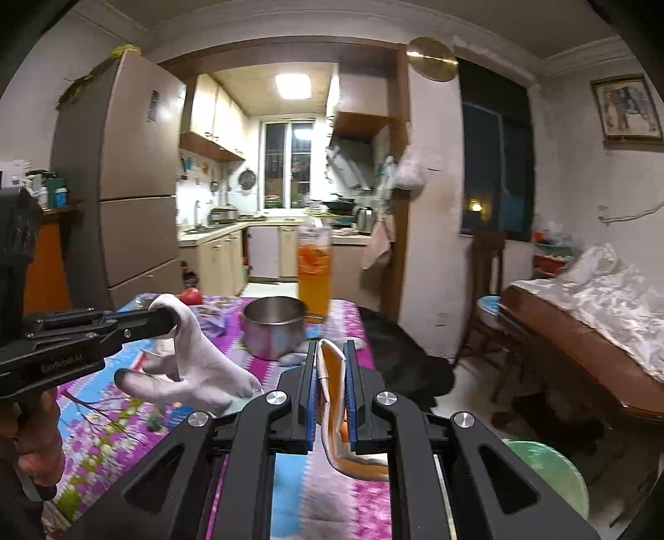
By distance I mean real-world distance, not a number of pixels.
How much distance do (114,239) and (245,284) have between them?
227.5cm

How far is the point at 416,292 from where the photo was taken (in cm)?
150.9

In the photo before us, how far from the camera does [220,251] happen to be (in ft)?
6.723

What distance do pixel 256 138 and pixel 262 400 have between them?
3742mm

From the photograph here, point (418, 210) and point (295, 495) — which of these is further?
point (418, 210)

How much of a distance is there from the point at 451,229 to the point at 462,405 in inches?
41.01

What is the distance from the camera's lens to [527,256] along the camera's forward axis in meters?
1.496

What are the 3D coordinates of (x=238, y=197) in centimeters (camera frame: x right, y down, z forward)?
(-131.1, -121.4, 324.3)

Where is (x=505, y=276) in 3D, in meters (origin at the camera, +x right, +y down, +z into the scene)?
(1.236, -0.060, 1.518)

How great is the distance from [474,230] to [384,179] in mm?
623

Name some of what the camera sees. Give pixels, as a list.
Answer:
- orange paper wrapper [332, 374]

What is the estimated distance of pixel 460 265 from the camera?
1.470 metres

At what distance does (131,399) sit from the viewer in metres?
0.306

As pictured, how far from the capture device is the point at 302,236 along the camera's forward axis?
57.1 centimetres

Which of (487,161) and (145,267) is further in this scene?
(487,161)

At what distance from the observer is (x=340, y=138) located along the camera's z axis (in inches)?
78.41

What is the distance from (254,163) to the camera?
3137mm

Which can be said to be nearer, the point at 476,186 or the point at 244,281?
the point at 476,186
